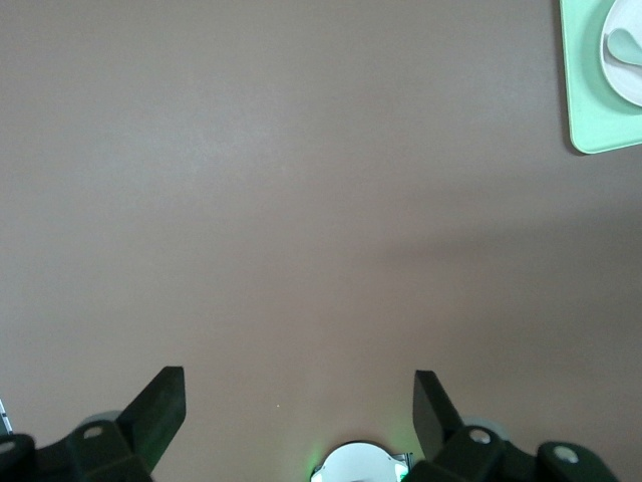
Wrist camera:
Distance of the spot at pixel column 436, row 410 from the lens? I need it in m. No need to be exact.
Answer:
0.12 m.
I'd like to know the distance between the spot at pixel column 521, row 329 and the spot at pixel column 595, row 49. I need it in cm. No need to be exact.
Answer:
46 cm.
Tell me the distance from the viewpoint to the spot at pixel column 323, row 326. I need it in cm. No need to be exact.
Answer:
69 cm.
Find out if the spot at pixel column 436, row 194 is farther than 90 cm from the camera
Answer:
No.
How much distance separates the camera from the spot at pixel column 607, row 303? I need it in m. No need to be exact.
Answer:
0.67 m.
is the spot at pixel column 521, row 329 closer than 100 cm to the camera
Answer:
Yes.
